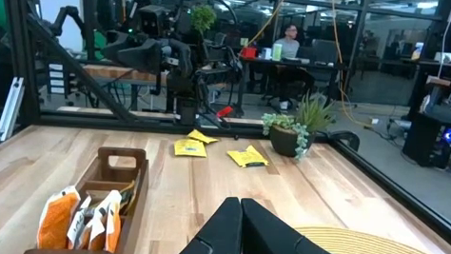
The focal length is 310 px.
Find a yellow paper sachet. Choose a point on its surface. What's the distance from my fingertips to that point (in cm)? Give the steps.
Where the fingertips would meet: at (246, 215), depth ≈ 10.9 cm
Yellow paper sachet: at (189, 147), depth ≈ 65.5 cm
Forward = object depth − fingertip depth = 65.5 − 10.9 = 54.6 cm
Right of the fingertips ≈ -6.6 cm
Down from the fingertips ≈ -5.0 cm
Straight-line distance = √(forward² + right² + down²) = √(54.6² + (-6.6)² + (-5.0)²) = 55.2 cm
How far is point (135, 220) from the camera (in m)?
0.356
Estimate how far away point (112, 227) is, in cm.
26.8
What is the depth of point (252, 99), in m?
4.602
